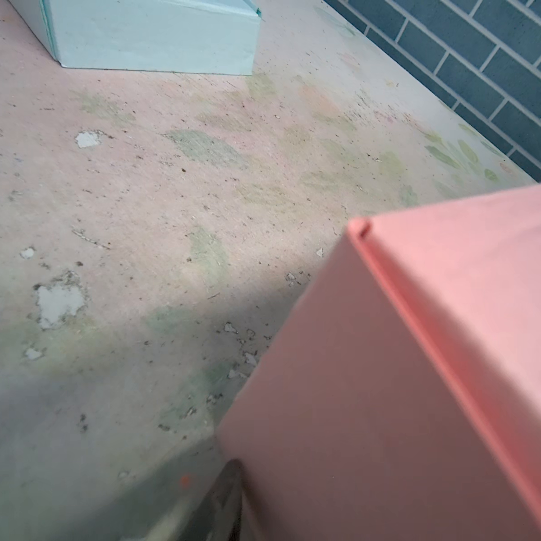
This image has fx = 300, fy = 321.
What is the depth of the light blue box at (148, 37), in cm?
20.6
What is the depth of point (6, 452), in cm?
8.9
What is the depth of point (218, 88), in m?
0.24
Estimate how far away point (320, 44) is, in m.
0.41
